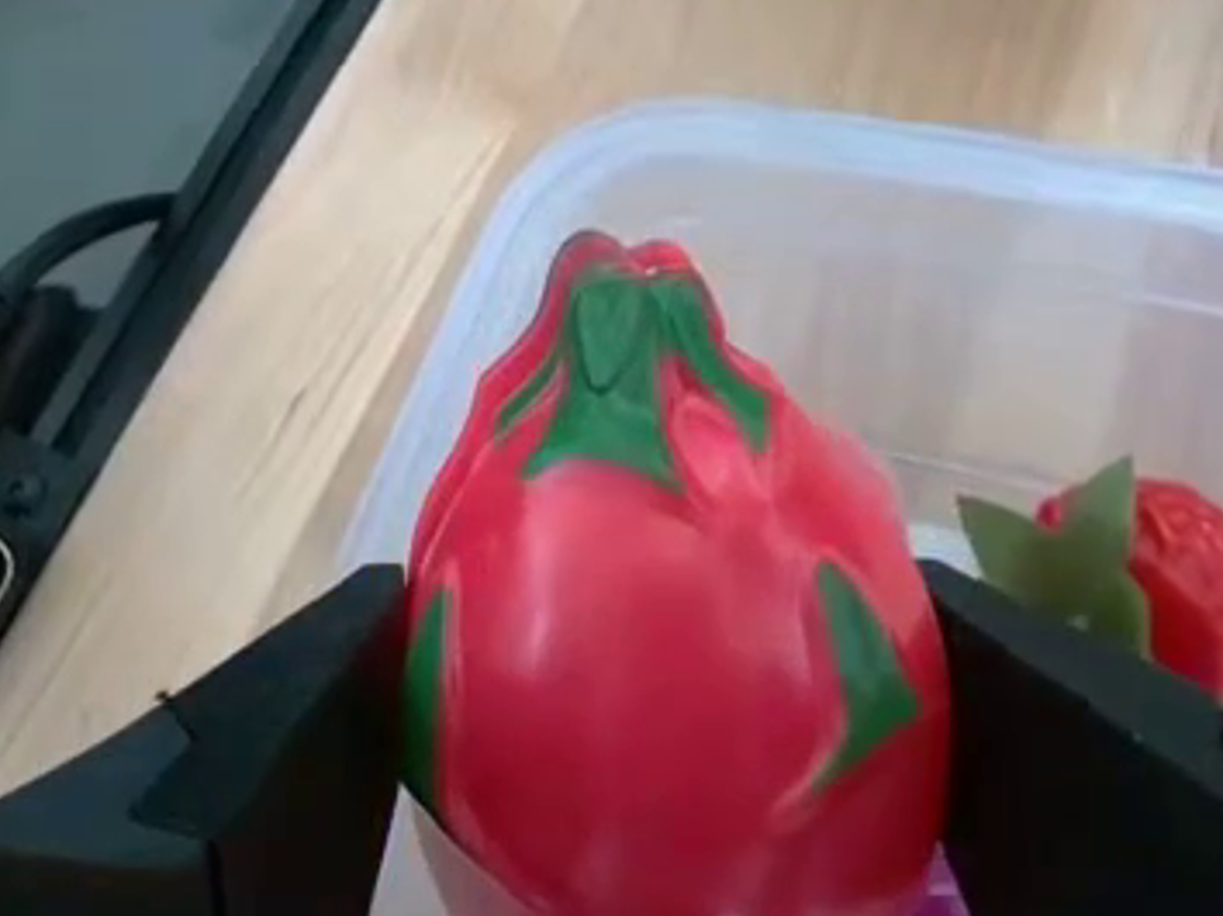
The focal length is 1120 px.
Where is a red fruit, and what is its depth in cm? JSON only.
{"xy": [661, 696], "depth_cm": 7.9}
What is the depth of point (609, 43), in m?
0.22
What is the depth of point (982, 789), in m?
0.09
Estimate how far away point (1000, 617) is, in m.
0.09
